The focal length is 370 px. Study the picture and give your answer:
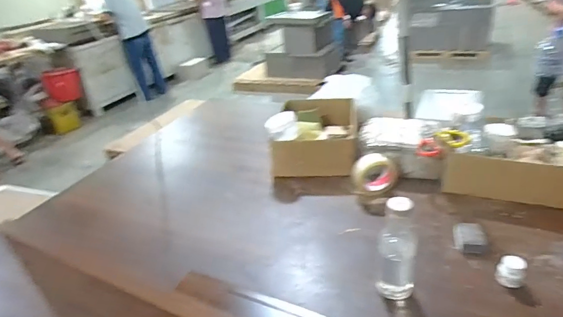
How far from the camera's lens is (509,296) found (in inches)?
26.34

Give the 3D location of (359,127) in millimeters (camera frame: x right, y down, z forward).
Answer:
(233, -92, 1075)

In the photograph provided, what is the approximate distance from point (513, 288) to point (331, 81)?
0.894 m

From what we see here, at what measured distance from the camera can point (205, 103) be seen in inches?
73.63

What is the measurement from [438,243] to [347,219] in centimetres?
21.7

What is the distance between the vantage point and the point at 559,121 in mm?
919

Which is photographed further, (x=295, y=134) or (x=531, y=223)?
(x=295, y=134)

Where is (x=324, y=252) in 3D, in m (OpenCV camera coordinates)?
(0.097, 0.210, 0.816)

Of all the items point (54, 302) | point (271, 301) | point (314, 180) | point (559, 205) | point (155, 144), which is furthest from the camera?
point (155, 144)

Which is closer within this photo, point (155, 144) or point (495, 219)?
point (495, 219)

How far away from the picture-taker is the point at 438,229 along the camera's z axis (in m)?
0.823

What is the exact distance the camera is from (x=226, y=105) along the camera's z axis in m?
1.909

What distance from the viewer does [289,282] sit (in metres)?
0.748

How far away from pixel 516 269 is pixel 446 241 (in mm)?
147

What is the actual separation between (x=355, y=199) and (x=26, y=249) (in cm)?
73.7

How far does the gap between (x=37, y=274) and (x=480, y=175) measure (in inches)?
34.92

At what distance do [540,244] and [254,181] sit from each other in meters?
0.744

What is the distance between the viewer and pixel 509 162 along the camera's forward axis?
0.833m

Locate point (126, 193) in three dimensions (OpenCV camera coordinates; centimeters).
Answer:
(-44.5, 9.9, 106.4)

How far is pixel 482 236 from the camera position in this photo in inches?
29.94

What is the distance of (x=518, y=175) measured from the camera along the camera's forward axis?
0.831 metres

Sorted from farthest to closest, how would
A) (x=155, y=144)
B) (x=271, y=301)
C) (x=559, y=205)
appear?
1. (x=155, y=144)
2. (x=559, y=205)
3. (x=271, y=301)

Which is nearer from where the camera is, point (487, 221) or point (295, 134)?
point (487, 221)
